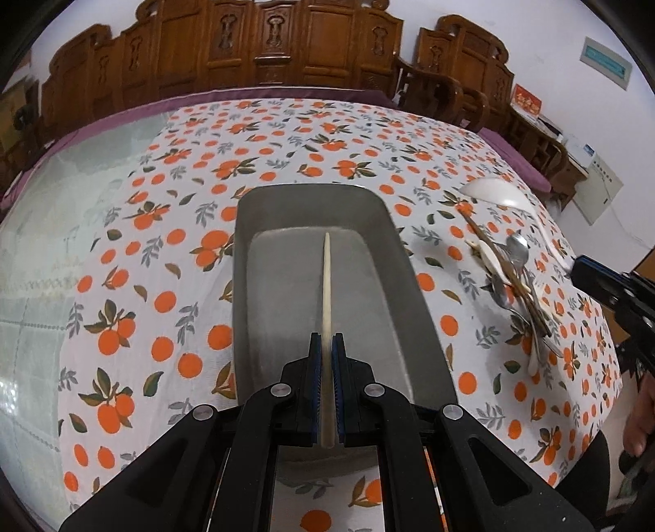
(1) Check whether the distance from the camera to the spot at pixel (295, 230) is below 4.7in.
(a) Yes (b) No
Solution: b
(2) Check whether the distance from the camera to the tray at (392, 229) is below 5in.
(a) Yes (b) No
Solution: b
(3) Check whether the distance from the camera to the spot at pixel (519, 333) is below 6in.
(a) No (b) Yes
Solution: a
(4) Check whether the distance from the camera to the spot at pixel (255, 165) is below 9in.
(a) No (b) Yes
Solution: a
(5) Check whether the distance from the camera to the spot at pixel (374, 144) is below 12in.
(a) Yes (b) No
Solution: b
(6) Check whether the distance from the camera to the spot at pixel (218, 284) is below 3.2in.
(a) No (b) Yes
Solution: a
